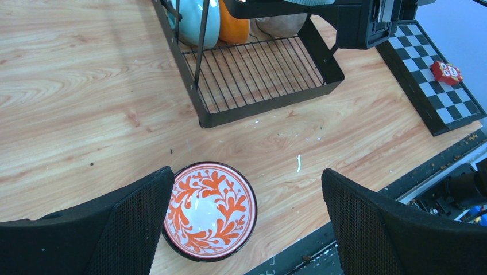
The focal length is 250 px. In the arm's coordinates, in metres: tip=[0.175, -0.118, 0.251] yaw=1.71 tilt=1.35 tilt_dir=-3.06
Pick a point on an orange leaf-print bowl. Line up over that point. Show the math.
Orange leaf-print bowl: pixel (210, 220)
Where the gripper would land: (206, 222)
Offset right in the picture ≈ 0.004 m
Offset up in the picture ≈ 0.002 m
Picture right, in the arm's axes = (cos(yaw), sin(yaw)) = (cos(1.71), sin(1.71)) = (-0.139, 0.990)
Picture up, in the arm's axes = (-sin(yaw), cos(yaw)) = (-0.990, -0.139)
Move = offset right · picture right + offset up · picture up = 0.004 · (-0.139, 0.990) + 0.002 · (-0.990, -0.139) = (-0.003, 0.004) m
Goal = tip + move = (0.175, -0.118) + (-0.003, 0.004) = (0.172, -0.114) m
Distance to move = √((-0.003)² + 0.004²) = 0.005 m
Already lined up (within 0.02 m)? 0.005 < 0.02, so yes
